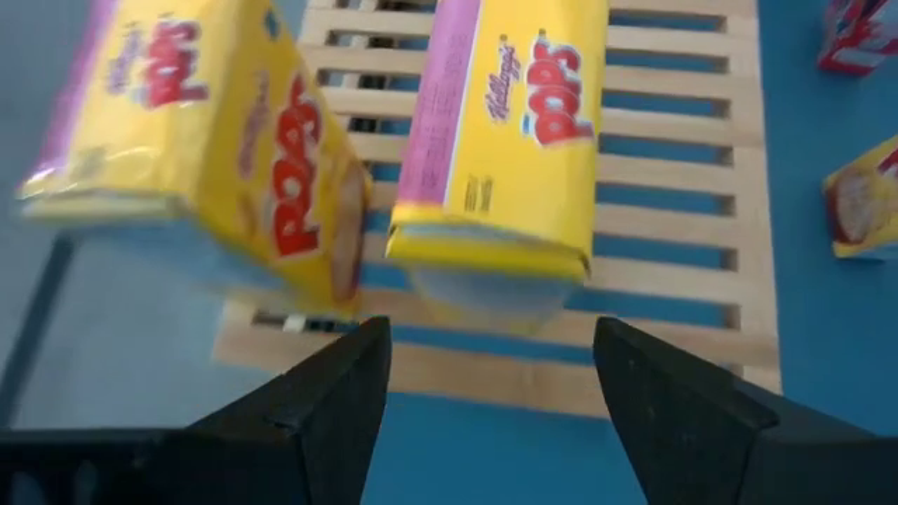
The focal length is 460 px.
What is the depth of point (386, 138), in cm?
23.6
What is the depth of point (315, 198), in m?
0.162
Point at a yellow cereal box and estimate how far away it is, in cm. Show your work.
Position in the image: (491, 233)
Edge pixels: (407, 153), (594, 166)
Span in the image = √((594 - 407)² + (166 - 153)²) = 187 px
Physical span ≈ 4.0 cm
Depth = focal length × physical span / span in the image = 460 × 4.0 / 187 = 9.8 cm
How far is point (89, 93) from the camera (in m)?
0.103
